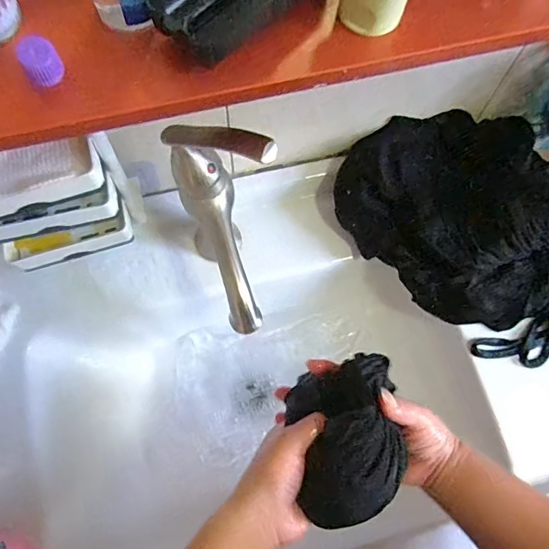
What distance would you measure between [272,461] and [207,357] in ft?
0.96

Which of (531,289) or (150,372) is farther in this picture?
(150,372)

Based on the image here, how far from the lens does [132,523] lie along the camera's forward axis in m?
0.50

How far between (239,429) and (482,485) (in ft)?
1.01

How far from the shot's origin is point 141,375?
0.57 meters

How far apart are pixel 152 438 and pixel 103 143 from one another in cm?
36.3

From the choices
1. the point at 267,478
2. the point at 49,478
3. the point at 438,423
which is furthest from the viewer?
the point at 49,478

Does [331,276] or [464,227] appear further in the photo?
[331,276]

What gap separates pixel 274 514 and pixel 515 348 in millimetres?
332

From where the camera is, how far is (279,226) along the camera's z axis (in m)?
0.59

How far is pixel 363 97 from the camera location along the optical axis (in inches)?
20.25

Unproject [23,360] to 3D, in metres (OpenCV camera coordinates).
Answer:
(-0.276, 0.095, 0.478)

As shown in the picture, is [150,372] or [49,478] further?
[150,372]

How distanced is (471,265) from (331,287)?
16.8cm

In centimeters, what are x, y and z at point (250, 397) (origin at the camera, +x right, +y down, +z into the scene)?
(-3.2, 16.3, 58.0)

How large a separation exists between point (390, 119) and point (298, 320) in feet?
0.87

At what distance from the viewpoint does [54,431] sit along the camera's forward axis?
47.9 centimetres

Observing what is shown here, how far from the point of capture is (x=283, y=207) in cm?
57.3

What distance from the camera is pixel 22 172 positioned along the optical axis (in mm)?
356

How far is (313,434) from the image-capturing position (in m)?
0.34

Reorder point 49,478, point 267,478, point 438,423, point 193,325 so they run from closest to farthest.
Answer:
point 267,478 → point 438,423 → point 49,478 → point 193,325

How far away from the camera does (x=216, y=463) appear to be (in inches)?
22.06

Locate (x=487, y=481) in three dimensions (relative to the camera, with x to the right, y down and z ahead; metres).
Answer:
(0.172, 0.168, 0.357)
